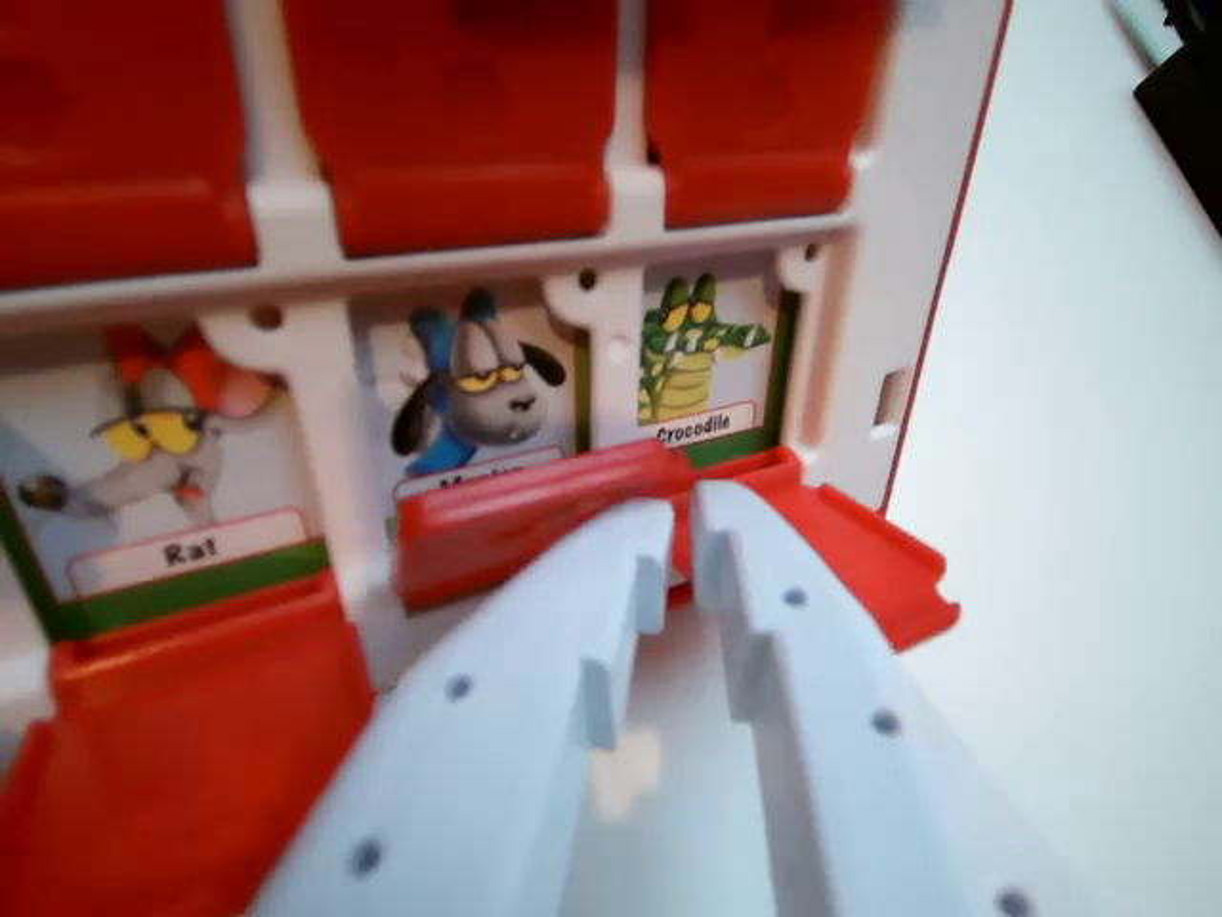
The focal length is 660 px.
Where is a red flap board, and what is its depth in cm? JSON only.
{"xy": [461, 115], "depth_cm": 5.6}
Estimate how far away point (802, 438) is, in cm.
9.7
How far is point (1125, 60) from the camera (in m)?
0.220
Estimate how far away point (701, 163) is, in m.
0.068
